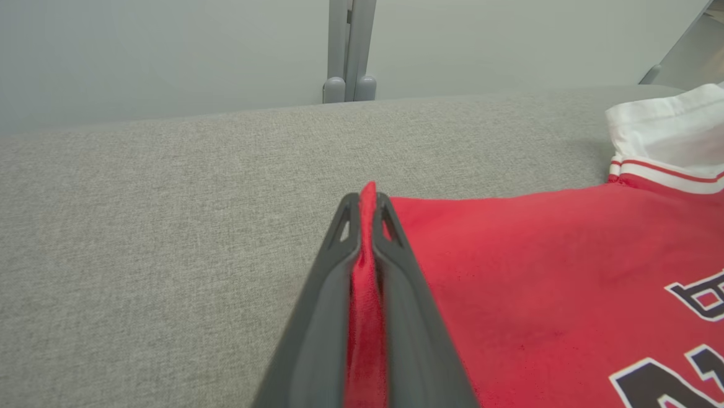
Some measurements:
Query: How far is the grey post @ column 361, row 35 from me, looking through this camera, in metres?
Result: around 0.497 metres
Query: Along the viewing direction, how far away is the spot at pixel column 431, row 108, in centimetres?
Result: around 29.6 centimetres
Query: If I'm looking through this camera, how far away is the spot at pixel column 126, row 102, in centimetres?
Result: around 43.8 centimetres
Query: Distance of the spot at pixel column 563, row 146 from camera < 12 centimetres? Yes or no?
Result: no
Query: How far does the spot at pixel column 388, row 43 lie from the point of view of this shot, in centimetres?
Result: around 52.6 centimetres
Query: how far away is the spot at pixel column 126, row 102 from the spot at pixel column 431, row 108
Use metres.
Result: around 0.458 metres
